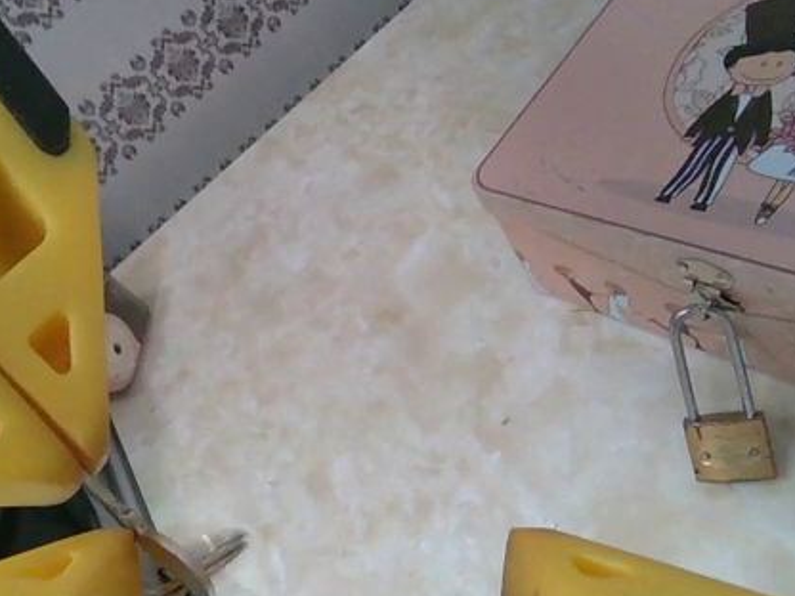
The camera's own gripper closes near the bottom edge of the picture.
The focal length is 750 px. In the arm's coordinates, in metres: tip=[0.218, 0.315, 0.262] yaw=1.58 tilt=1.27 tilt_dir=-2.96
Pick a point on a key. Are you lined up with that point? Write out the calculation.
Key: at (161, 558)
Going straight down, the gripper lands: below the image
Offset right in the image ≈ -0.020 m
Offset up in the image ≈ 0.002 m
Image right, in the arm's axes = (cos(yaw), sin(yaw)) = (cos(1.58), sin(1.58)) = (-0.009, 1.000)
Image up, in the arm's axes = (-sin(yaw), cos(yaw)) = (-1.000, -0.009)
Move = offset right * image right + offset up * image up = -0.020 * (-0.009, 1.000) + 0.002 * (-1.000, -0.009) = (-0.002, -0.020) m
New position = tip + move = (0.218, 0.315) + (-0.002, -0.020) = (0.216, 0.295) m
Distance to move = sqrt((-0.002)^2 + (-0.020)^2) = 0.02010 m
Lined up (within 0.02 m)? 0.02010 >= 0.02, so no
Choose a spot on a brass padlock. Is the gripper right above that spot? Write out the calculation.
Brass padlock: at (729, 444)
Going straight down, the gripper lands: below the image
Offset right in the image ≈ 0.058 m
Offset up in the image ≈ 0.120 m
Image right, in the arm's axes = (cos(yaw), sin(yaw)) = (cos(1.58), sin(1.58)) = (-0.009, 1.000)
Image up, in the arm's axes = (-sin(yaw), cos(yaw)) = (-1.000, -0.009)
Move = offset right * image right + offset up * image up = 0.058 * (-0.009, 1.000) + 0.120 * (-1.000, -0.009) = (-0.121, 0.057) m
New position = tip + move = (0.218, 0.315) + (-0.121, 0.057) = (0.097, 0.372) m
Distance to move = sqrt((-0.121)^2 + 0.057^2) = 0.134 m
Lined up (within 0.02 m)? 0.134 >= 0.02, so no
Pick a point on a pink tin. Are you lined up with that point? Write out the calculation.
Pink tin: at (738, 142)
Going straight down, the gripper lands: below the image
Offset right in the image ≈ 0.106 m
Offset up in the image ≈ 0.209 m
Image right, in the arm's axes = (cos(yaw), sin(yaw)) = (cos(1.58), sin(1.58)) = (-0.009, 1.000)
Image up, in the arm's axes = (-sin(yaw), cos(yaw)) = (-1.000, -0.009)
Move = offset right * image right + offset up * image up = 0.106 * (-0.009, 1.000) + 0.209 * (-1.000, -0.009) = (-0.210, 0.104) m
New position = tip + move = (0.218, 0.315) + (-0.210, 0.104) = (0.008, 0.419) m
Distance to move = sqrt((-0.210)^2 + 0.104^2) = 0.234 m
Lined up (within 0.02 m)? 0.234 >= 0.02, so no
